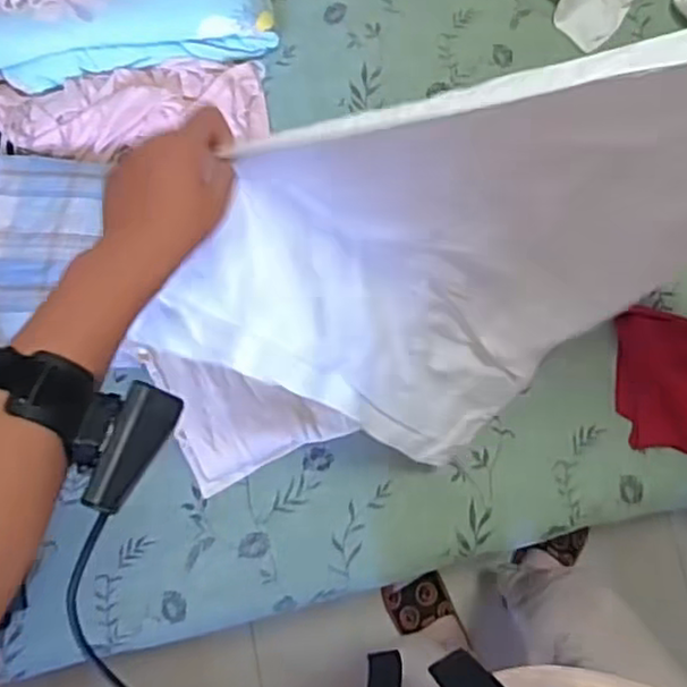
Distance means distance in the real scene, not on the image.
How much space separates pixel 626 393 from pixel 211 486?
21.49 inches

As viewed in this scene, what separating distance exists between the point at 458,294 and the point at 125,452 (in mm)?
363

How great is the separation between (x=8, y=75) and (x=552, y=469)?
91.1cm

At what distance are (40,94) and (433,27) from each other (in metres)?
0.567

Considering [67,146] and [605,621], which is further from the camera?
[67,146]

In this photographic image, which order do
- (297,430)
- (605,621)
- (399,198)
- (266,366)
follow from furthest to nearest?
(297,430), (605,621), (266,366), (399,198)

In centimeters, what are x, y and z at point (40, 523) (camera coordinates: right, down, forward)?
(-14.6, 8.7, 37.9)

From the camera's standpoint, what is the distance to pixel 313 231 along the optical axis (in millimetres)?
601

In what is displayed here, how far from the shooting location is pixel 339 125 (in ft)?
1.505

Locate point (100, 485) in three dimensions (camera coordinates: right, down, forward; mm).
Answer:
(-125, 73, 403)

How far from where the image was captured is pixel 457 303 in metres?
0.688

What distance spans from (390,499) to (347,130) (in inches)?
23.15

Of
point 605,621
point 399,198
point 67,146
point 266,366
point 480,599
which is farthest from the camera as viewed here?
point 480,599

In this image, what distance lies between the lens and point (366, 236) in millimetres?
615

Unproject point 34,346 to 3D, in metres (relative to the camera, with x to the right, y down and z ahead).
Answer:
(-0.156, 0.001, 0.393)

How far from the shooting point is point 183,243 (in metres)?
0.458

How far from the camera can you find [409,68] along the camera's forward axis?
107.8 cm

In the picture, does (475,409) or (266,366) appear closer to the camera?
(266,366)

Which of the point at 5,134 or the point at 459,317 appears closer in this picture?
the point at 459,317

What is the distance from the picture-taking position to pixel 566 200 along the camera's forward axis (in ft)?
1.717

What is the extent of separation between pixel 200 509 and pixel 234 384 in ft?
0.581

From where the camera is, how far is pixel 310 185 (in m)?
0.541

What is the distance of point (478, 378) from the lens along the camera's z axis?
0.805 metres
